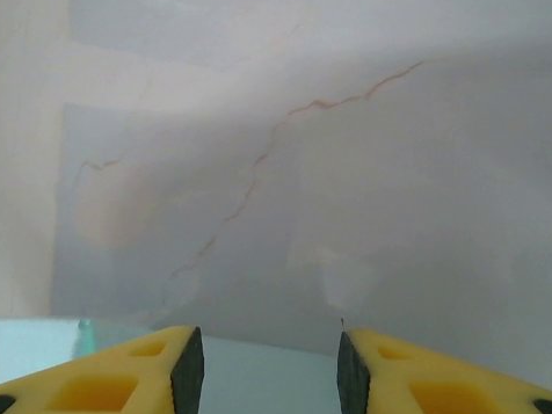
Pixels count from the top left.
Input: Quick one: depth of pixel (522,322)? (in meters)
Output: Looks like 0.128 m.
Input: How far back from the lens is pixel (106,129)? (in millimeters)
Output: Looks like 330 mm.
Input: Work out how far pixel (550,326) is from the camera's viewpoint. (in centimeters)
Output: 12.3 cm.
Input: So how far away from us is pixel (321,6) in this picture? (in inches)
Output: Roughly 6.9 in.
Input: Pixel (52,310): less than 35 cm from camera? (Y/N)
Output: N
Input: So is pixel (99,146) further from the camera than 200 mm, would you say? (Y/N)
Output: Y
